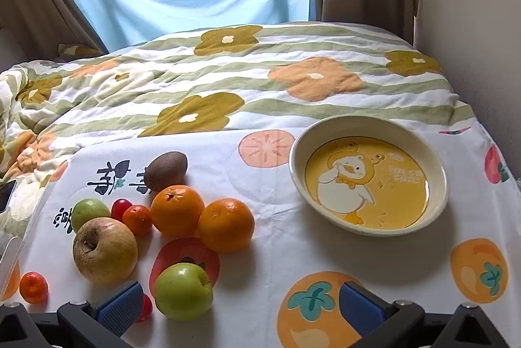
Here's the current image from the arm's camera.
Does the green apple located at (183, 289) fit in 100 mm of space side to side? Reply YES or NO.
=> YES.
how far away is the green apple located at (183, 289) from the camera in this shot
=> 25.5 cm.
